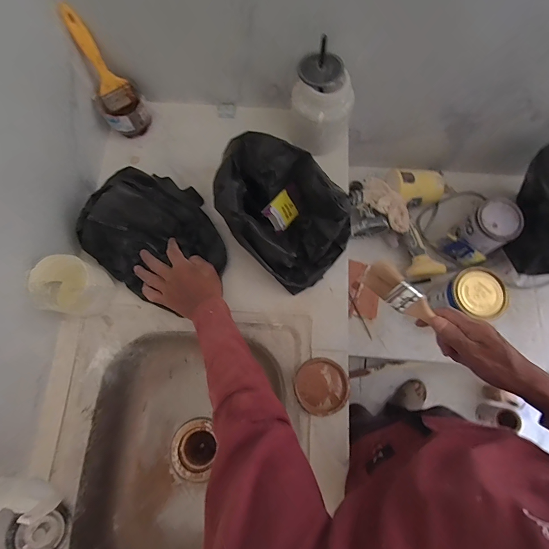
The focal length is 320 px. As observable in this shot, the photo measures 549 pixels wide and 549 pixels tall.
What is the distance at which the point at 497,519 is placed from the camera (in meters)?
0.228

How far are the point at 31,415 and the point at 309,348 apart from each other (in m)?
0.454

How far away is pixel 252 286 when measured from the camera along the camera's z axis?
0.578 m

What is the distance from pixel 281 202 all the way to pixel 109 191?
28.4 centimetres

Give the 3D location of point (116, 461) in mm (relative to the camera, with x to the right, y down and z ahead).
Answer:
(-299, 353, 608)

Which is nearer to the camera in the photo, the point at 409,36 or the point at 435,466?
the point at 435,466

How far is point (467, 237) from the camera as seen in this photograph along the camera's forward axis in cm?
72.4

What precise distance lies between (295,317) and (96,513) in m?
0.489

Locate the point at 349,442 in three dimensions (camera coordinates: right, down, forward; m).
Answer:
(0.122, 0.272, 0.521)

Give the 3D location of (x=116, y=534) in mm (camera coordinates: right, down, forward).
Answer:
(-280, 461, 571)

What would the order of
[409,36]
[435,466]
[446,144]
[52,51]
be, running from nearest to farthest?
1. [435,466]
2. [52,51]
3. [409,36]
4. [446,144]

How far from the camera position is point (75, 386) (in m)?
0.542

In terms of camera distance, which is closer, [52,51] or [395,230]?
[52,51]

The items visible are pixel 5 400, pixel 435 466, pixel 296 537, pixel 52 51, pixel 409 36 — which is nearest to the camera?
pixel 296 537

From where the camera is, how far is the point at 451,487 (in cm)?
27.1

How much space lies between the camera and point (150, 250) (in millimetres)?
595

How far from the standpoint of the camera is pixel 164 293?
21.71 inches

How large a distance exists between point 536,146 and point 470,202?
17.1 cm

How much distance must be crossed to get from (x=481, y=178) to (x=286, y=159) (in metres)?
0.629

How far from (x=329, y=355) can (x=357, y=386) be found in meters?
0.876

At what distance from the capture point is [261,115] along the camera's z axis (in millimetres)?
694

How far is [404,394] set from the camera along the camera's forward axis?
4.393 feet

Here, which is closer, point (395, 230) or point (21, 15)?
point (21, 15)
